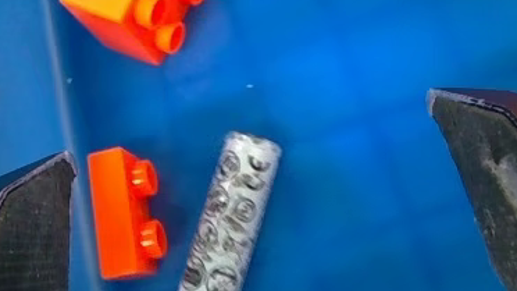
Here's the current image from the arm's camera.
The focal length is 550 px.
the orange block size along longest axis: 1.3 in
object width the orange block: 0.6 in
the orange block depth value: 5.5 in
